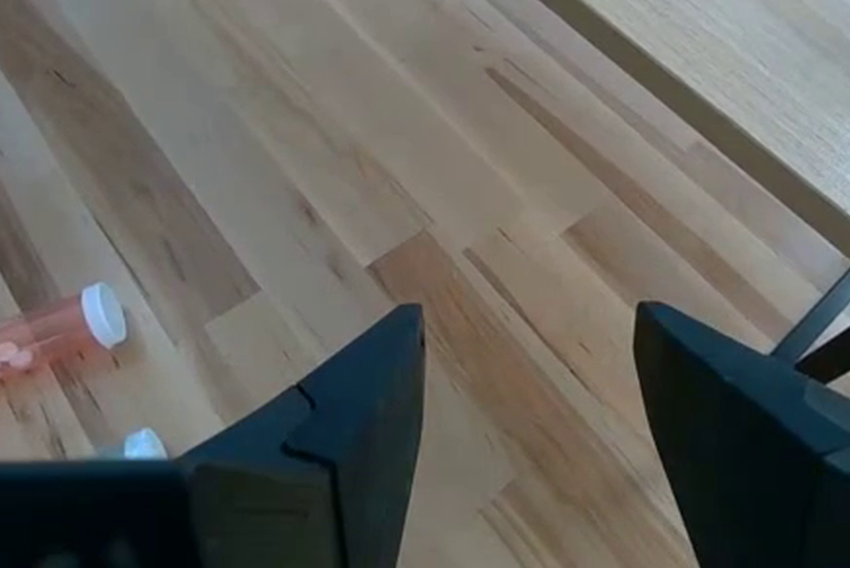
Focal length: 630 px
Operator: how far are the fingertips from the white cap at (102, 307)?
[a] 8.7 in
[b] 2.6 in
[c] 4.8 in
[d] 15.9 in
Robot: a
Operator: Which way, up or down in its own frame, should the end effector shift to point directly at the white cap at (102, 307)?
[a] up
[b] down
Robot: b
